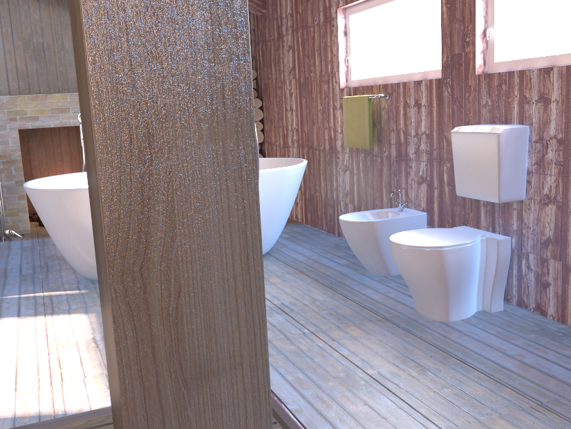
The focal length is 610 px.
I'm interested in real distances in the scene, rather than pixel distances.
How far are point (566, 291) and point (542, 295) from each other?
0.51 ft

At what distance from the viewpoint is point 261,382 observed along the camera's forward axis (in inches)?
42.1

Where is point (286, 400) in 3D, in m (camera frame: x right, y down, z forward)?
(0.00, 0.68, 2.26)

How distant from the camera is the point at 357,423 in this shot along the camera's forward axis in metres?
2.08

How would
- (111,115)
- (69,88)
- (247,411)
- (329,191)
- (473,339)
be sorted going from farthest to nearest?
(69,88) → (329,191) → (473,339) → (247,411) → (111,115)

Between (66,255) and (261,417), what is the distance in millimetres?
3124

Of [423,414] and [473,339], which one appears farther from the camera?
[473,339]

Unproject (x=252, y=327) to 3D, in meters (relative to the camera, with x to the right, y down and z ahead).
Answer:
(-0.06, 0.19, 1.05)

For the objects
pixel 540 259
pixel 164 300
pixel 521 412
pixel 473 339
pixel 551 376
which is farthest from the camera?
pixel 540 259

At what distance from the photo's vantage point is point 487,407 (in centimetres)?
215

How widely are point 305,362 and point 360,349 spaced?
0.87ft

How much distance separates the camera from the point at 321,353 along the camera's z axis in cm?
266

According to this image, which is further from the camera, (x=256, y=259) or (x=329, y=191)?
(x=329, y=191)

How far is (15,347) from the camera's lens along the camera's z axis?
2.91 meters

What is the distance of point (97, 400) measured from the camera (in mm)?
2320

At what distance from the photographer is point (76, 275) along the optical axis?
13.7 feet

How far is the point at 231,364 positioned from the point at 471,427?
128 centimetres

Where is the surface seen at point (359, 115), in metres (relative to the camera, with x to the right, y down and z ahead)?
(0.51, -0.68, 4.21)

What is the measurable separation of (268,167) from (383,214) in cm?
131

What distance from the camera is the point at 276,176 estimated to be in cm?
409

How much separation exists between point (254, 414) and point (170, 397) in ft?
0.51

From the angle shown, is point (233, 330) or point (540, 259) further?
point (540, 259)

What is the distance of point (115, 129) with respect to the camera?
92 centimetres
